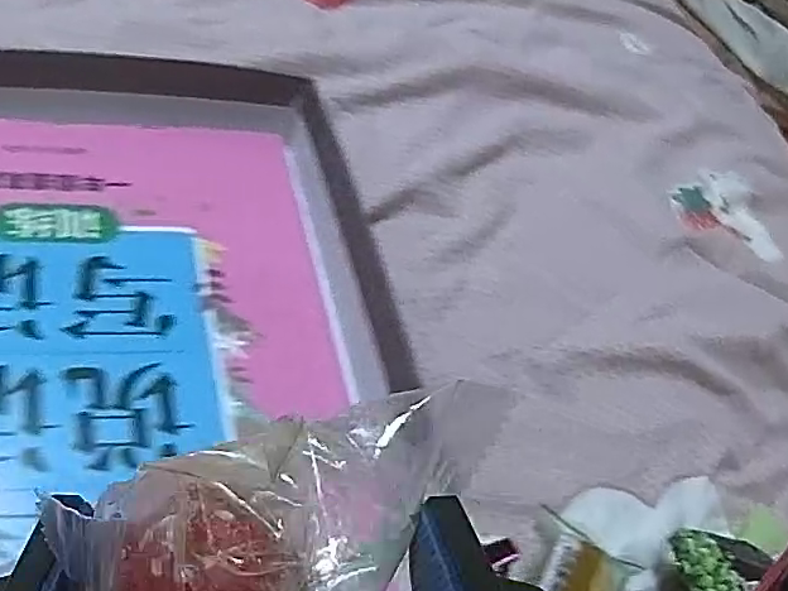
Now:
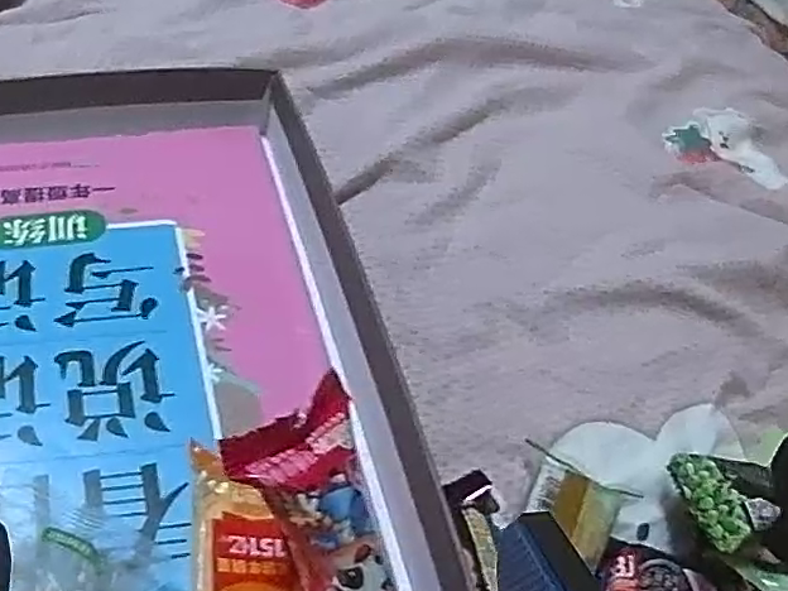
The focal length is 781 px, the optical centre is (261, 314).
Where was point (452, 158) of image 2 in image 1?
[472, 194]
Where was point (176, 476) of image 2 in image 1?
hidden
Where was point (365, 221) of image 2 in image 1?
[389, 252]
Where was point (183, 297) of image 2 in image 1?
[201, 317]
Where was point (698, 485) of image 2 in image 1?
[698, 562]
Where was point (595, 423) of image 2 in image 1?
[602, 489]
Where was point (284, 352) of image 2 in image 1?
[306, 389]
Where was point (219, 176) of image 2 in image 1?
[240, 185]
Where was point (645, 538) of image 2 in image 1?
out of view
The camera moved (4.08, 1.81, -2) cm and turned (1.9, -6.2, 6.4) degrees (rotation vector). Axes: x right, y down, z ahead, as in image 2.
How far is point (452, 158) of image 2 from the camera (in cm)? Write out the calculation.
In image 1: (472, 194)
Lens distortion: small
Without the rotation = (472, 194) rotated by (-1.9, 6.2, -6.4) degrees = (550, 188)
Disparity in x = 550 - 452 = 98 px
Pixels from centre = 550 - 261 = 289 px
Depth = (focal length * move right - pixels from centre * move ahead) / disparity = (781 * 4.08 - 289 * (-2)) / 98 = (3186.48 - (-578)) / 98 = 3764.48 / 98 = 38.4 cm
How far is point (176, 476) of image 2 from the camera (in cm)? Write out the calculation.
In image 1: hidden, so can't triangulate
Depth ~ 26.1 cm
